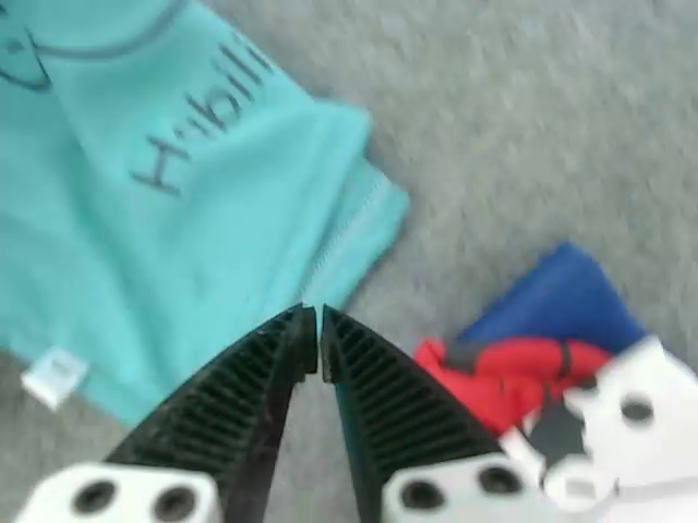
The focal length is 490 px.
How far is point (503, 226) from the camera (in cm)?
22.2
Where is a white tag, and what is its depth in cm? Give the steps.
Pixel: (57, 373)
Opposite edges: (35, 396), (72, 355)
Span in the image = sqrt((72 - 35)**2 + (396 - 355)**2) = 55 px
Real span ~ 2.3 cm
Distance = focal length * real span / span in the image = 490 * 2.3 / 55 = 20.5 cm
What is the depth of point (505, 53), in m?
0.21
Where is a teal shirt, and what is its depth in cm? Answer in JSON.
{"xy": [185, 196], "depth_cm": 20.0}
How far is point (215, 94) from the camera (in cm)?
19.5
